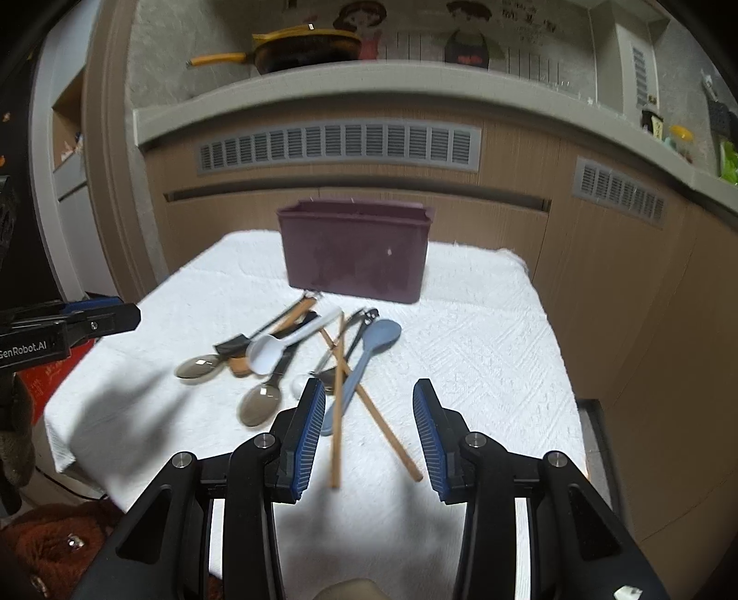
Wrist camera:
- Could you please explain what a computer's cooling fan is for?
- It moves air through the computer to keep its parts from overheating.
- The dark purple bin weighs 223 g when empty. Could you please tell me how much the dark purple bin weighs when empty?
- 223 g
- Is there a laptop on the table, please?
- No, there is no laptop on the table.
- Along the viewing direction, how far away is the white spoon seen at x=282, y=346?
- About 27.3 cm
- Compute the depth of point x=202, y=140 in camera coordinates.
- About 46.5 cm
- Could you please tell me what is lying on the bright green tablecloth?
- The tablecloth is white; utensils lie on it.
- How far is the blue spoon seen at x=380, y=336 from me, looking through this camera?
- About 28.0 cm
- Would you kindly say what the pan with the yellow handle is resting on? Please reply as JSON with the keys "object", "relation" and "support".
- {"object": "pan", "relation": "on", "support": "countertop"}
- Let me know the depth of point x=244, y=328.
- About 30.9 cm
